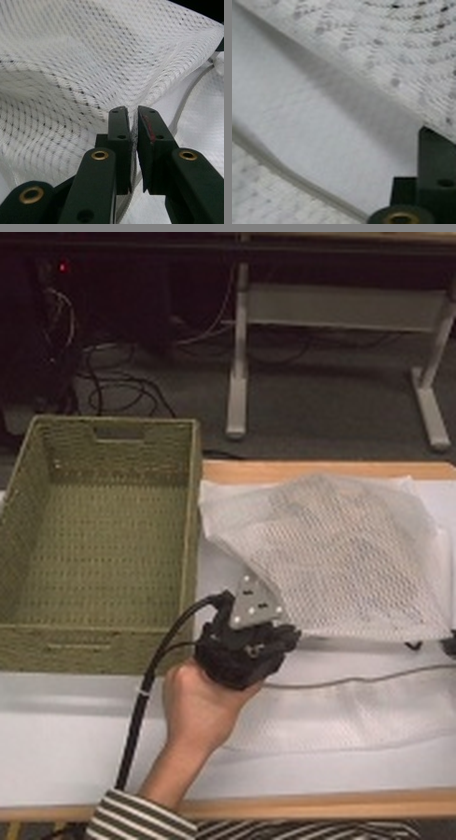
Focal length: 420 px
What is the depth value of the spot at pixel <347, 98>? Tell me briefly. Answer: Maybe 23.0 cm.
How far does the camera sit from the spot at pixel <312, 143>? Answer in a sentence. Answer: It's roughly 21.8 cm from the lens.
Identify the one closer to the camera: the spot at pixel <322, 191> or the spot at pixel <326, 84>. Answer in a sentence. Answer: The closer one is the spot at pixel <322, 191>.
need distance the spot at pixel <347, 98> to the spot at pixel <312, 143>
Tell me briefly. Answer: Around 3.1 cm.
